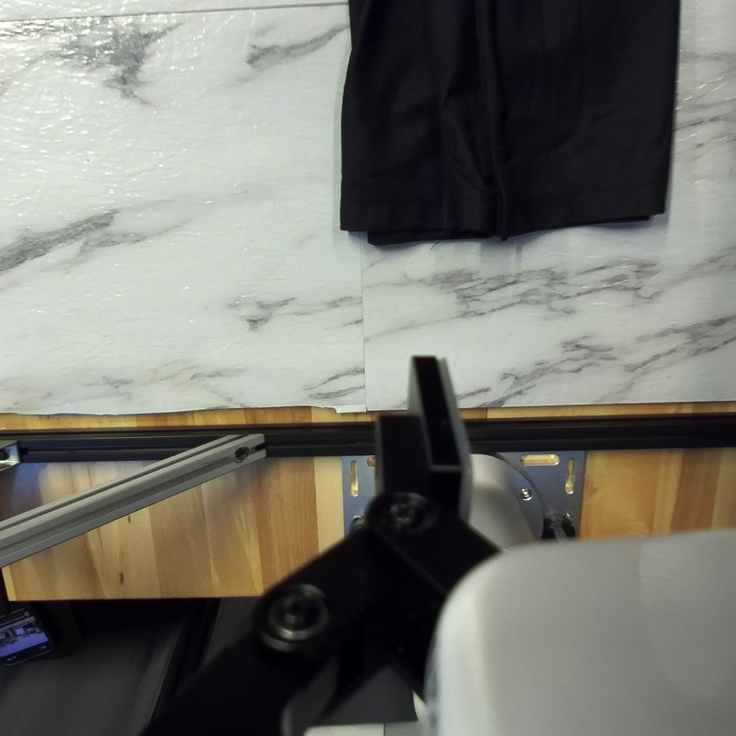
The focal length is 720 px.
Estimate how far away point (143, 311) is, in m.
0.52
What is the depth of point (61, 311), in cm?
52.3
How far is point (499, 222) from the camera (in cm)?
47.4
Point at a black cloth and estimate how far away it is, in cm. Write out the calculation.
Position in the image: (506, 121)
Edge pixels: (341, 122), (672, 122)
Size in the image = 672 - 341 = 331 px
Real size ≈ 21.0 cm
Depth = focal length · real size / size in the image = 720 · 21.0 / 331 = 45.7 cm
